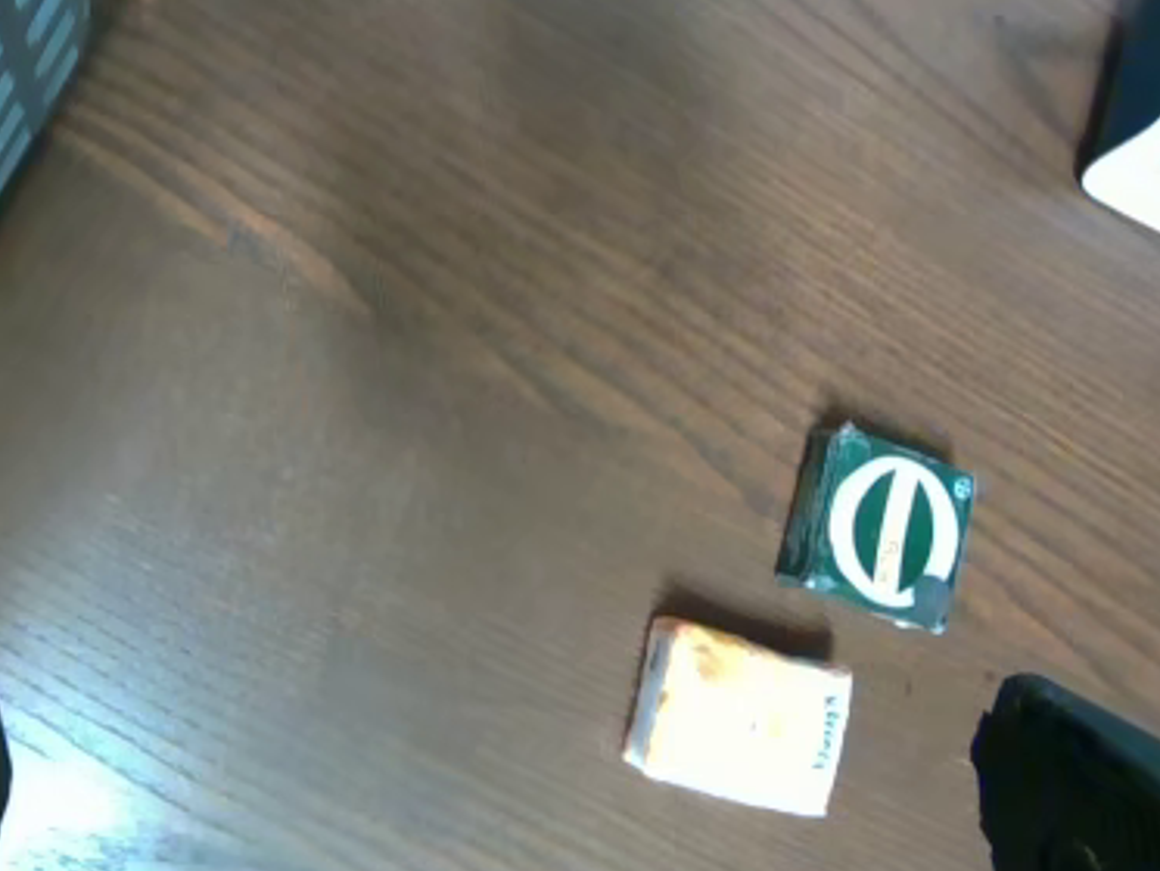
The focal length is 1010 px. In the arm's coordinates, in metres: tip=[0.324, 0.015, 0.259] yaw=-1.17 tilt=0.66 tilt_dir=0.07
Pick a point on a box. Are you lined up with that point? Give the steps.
Box: pixel (744, 720)
Where the gripper would land if it went straight down: (289, 597)
Error right in the image ≈ 0.155 m
Error up in the image ≈ -0.041 m
Image right, in the arm's axes = (cos(yaw), sin(yaw)) = (cos(-1.17), sin(-1.17)) = (0.390, -0.921)
Image up, in the arm's axes = (-sin(yaw), cos(yaw)) = (0.921, 0.390)
Move = error right · image right + error up · image up = 0.155 · (0.390, -0.921) + (-0.041) · (0.921, 0.390) = (0.023, -0.159) m
Target = tip + move = (0.324, 0.015) + (0.023, -0.159) = (0.347, -0.144) m
Length of the move = √(0.023² + (-0.159)²) = 0.161 m
Lined up (within 0.02 m)? 0.161 ≥ 0.02, so no
